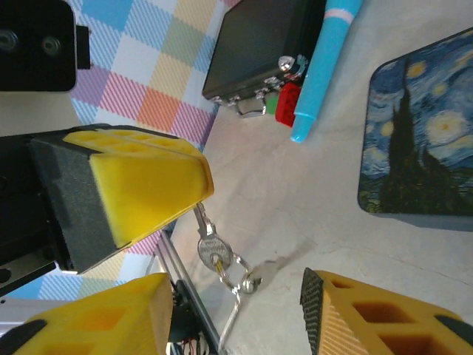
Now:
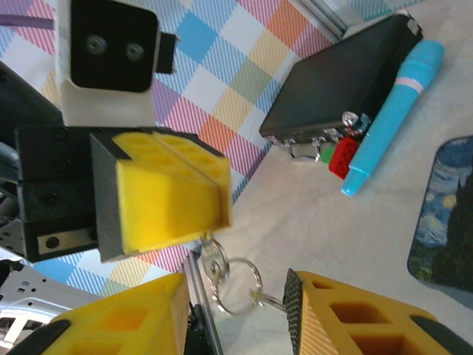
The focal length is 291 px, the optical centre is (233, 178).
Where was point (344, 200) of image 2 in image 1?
[295, 147]
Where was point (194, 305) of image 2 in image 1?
[176, 282]
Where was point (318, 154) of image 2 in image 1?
[264, 107]
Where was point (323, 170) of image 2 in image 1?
[271, 122]
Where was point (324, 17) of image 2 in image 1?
out of view
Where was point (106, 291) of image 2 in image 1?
[85, 289]
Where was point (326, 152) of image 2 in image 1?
[271, 103]
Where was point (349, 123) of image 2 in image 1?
[287, 68]
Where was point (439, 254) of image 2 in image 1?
[384, 183]
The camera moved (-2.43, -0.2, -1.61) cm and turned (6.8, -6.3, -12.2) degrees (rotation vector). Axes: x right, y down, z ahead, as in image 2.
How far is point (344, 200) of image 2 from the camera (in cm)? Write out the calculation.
Match in image 1: (295, 147)
Lens distortion: small
Corrected for the turn = (295, 147) rotated by (-6.8, 6.3, 12.2) degrees = (331, 199)
Disparity in x = 331 - 344 = -13 px
Pixels from centre = 331 - 233 = 98 px
Depth = (focal length × move right - pixels from centre × move ahead) / disparity = (291 × (-2.43) - 98 × (-1.61)) / (-13) = (-707.13 - (-157.78)) / (-13) = -549.35 / (-13) = 42.3 cm
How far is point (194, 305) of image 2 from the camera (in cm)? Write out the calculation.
Match in image 1: (176, 282)
Lens distortion: small
Corrected for the turn = (176, 282) rotated by (-6.8, 6.3, 12.2) degrees = (182, 308)
Disparity in x = 182 - 194 = -12 px
Pixels from centre = 182 - 233 = -51 px
Depth = (focal length × move right - pixels from centre × move ahead) / disparity = (291 × (-2.43) - (-51) × (-1.61)) / (-12) = (-707.13 - 82.11) / (-12) = -789.24 / (-12) = 65.8 cm
